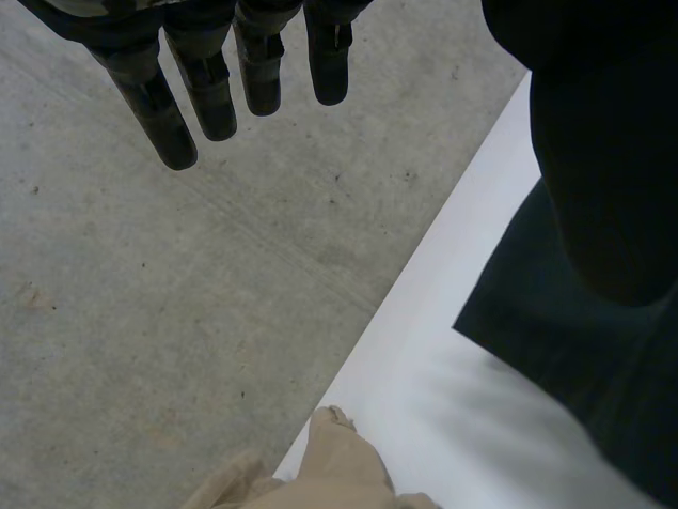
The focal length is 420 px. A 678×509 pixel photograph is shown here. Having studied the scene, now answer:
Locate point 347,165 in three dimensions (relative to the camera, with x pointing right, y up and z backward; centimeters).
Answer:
(1.4, 14.1, -66.4)

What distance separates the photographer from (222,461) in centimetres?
58.0

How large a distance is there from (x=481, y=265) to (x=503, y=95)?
0.464m

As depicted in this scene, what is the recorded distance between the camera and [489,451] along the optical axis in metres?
0.248

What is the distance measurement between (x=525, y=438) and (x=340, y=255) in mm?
440

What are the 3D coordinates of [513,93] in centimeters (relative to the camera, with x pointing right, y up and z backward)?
(31.0, 28.7, -74.4)

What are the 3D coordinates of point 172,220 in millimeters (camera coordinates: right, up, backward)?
(-238, 48, -598)

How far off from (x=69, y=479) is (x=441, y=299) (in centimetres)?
52.6

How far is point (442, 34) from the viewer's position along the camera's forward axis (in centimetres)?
72.5

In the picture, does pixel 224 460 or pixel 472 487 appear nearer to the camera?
pixel 472 487

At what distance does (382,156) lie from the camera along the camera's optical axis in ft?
2.225

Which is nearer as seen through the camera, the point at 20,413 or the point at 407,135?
the point at 20,413

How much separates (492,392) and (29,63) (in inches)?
27.76

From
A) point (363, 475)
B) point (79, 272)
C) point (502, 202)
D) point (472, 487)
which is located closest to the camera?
point (472, 487)

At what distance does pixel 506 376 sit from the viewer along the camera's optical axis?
0.275m

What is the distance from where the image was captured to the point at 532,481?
0.211 m

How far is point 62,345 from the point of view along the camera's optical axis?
21.68 inches

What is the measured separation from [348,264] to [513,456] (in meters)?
0.436

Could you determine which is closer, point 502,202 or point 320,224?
point 502,202

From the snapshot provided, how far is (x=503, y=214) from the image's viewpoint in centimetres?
44.1

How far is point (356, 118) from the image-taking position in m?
0.675

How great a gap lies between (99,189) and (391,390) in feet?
1.559

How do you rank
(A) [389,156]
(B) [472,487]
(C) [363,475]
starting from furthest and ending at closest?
(A) [389,156] > (C) [363,475] > (B) [472,487]
